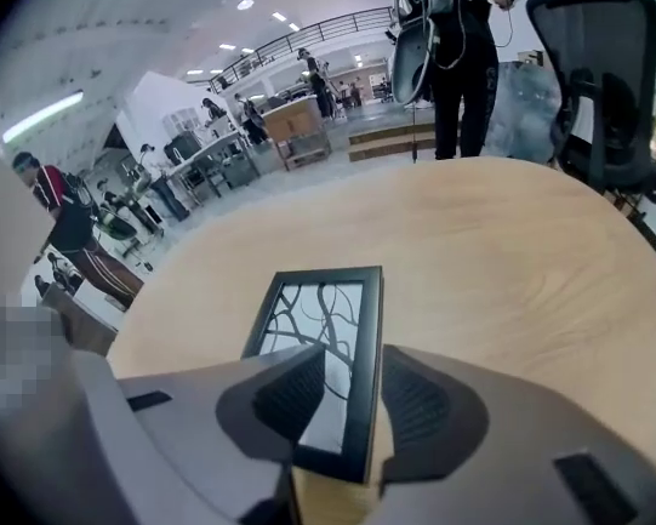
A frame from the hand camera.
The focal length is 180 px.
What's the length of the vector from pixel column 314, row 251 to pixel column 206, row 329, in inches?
about 6.3 in
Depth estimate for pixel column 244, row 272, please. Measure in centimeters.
about 23.8 cm
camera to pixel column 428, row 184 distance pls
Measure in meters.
about 0.219 m
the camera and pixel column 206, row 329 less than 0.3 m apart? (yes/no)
yes
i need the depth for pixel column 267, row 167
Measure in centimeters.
about 249.3 cm
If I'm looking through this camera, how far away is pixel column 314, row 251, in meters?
about 0.213 m
